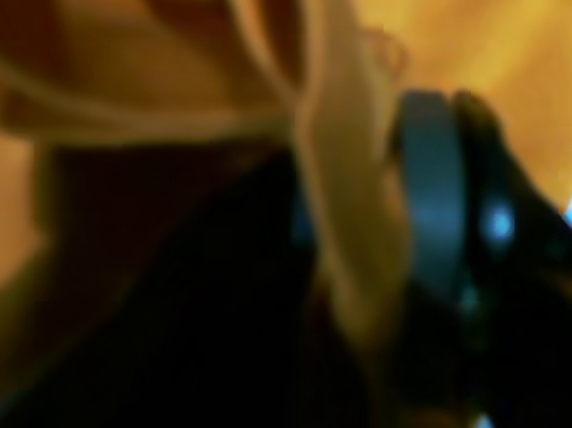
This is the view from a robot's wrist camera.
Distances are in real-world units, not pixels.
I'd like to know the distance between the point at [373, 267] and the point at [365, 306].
Around 0.5 cm
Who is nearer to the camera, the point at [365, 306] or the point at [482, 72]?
The point at [365, 306]
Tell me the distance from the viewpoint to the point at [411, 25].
Around 14.4 cm
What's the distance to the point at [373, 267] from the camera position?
Around 9.1 cm
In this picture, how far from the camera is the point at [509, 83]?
Around 15.3 cm
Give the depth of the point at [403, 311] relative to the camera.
Around 9.2 cm
